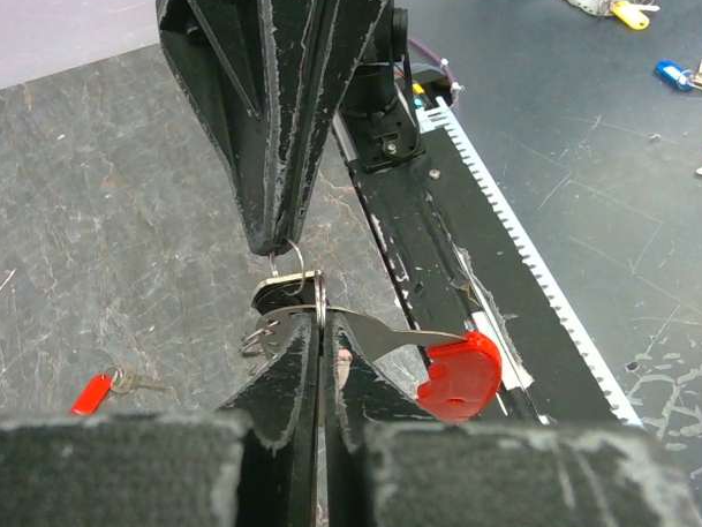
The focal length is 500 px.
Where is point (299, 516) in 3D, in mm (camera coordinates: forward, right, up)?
(59, -6, -30)

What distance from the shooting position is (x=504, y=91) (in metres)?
0.569

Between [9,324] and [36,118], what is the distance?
31.9cm

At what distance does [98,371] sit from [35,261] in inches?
6.52

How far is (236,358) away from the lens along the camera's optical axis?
42.9cm

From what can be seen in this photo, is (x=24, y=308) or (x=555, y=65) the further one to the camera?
(x=555, y=65)

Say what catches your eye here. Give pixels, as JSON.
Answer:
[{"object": "keyring", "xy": [460, 376]}]

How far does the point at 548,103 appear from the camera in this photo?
552mm

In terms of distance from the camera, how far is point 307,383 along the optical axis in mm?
95

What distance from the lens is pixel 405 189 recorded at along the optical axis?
50.9cm

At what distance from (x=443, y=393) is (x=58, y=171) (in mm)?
572

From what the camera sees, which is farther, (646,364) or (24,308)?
(24,308)

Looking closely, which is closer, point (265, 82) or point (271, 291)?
point (265, 82)

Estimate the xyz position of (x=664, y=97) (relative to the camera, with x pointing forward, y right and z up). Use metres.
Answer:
(0.538, 0.331, 0.176)

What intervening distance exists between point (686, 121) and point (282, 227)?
21.11 inches

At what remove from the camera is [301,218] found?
14.4 centimetres

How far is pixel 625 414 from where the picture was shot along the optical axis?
1.223 ft

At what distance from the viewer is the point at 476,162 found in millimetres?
518
